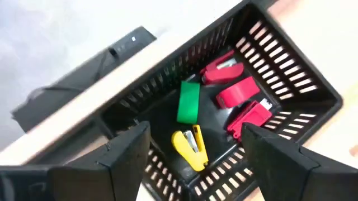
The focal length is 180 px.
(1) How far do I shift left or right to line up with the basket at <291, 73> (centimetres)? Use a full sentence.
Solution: The lateral shift required before the jaws line up with the basket at <291, 73> is 8.6 centimetres right.
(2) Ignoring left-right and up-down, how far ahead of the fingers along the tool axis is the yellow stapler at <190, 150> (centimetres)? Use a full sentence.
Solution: Depth-wise, along the approach, the yellow stapler at <190, 150> lies in front of the fingers by 3.7 centimetres.
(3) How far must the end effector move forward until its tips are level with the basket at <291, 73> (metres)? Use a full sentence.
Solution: Only counting the approach direction, the basket at <291, 73> is forward of the fingertip plane by 0.059 metres.
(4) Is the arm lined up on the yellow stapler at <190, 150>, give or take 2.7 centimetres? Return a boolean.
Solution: false
